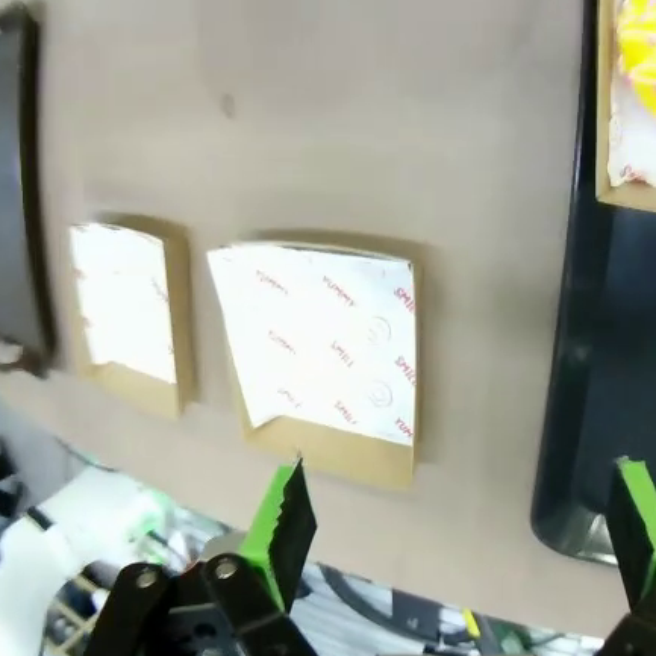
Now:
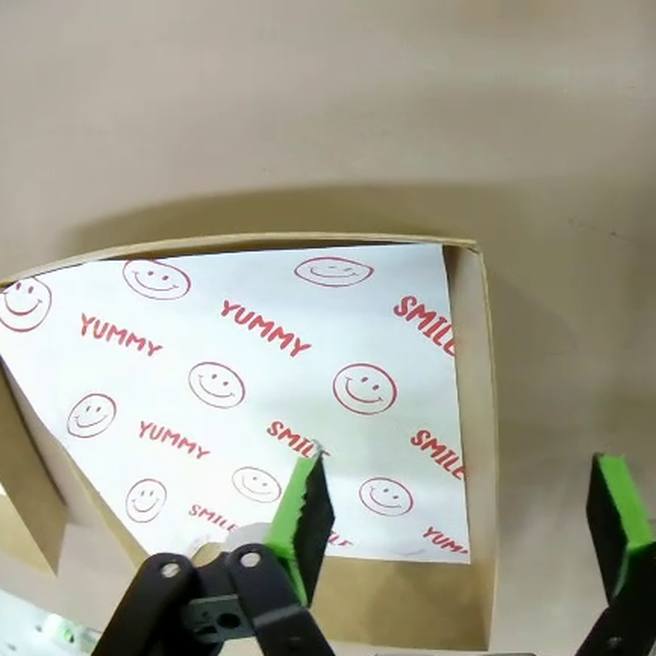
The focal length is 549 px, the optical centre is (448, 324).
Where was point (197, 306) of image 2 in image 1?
[310, 275]
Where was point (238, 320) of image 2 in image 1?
[328, 286]
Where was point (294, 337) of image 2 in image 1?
[350, 298]
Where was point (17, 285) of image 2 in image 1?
[229, 247]
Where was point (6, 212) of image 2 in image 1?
[221, 215]
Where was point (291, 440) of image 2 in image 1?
[340, 352]
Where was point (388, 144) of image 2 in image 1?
[399, 222]
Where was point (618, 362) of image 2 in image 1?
[491, 335]
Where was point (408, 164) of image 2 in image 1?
[405, 231]
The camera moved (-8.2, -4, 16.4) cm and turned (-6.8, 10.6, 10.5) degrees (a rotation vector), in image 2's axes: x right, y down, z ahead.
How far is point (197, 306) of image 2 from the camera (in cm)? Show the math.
In image 1: (310, 275)
Lens distortion: too large to triangulate
Depth by eye ≈ 13.1 cm
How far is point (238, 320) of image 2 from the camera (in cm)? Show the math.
In image 1: (328, 286)
Lens distortion: too large to triangulate
Depth by eye ≈ 13.7 cm
